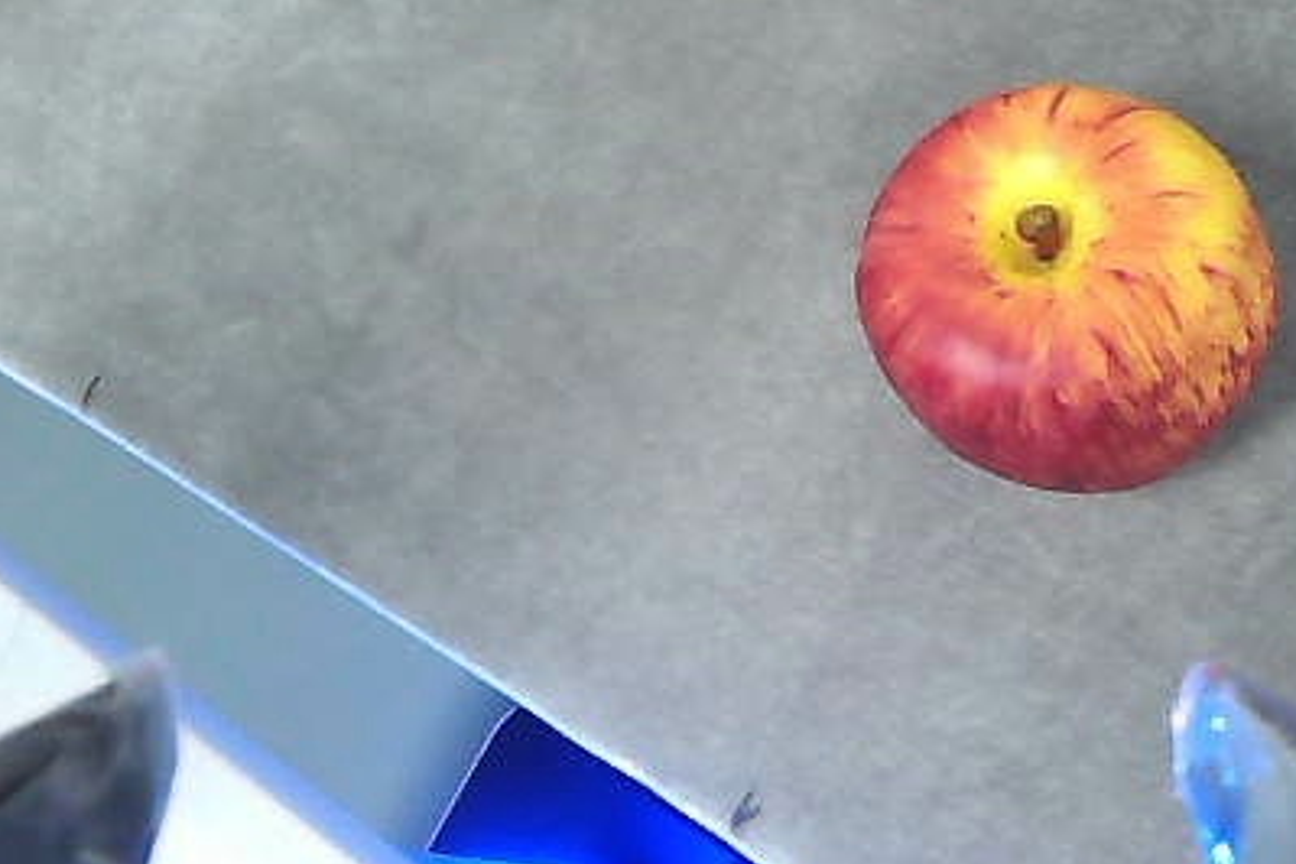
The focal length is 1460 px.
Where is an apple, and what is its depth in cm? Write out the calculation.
Pixel: (1070, 287)
Endpoints: (923, 138), (1214, 430)
Span in pixels = sqrt((1214 - 923)**2 + (430 - 138)**2) = 412 px
Real span ~ 7.2 cm
Distance = focal length * real span / span in pixels = 1460 * 7.2 / 412 = 25.5 cm
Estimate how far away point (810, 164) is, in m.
0.339
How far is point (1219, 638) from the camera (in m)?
0.283
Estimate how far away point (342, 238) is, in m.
0.386
